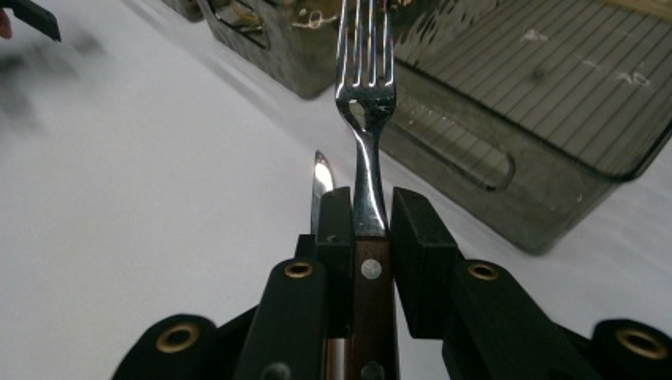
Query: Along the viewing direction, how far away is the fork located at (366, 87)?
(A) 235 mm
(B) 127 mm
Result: (B)
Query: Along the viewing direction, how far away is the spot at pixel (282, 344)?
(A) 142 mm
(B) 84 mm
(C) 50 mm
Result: (C)
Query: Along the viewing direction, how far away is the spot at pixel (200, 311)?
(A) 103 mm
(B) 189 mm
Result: (B)
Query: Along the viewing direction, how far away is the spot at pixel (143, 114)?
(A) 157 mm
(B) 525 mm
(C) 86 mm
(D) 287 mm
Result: (D)
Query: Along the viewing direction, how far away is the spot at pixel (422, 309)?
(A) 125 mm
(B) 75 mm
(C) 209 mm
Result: (B)
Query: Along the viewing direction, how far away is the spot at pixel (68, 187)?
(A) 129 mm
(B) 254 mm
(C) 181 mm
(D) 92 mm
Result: (B)
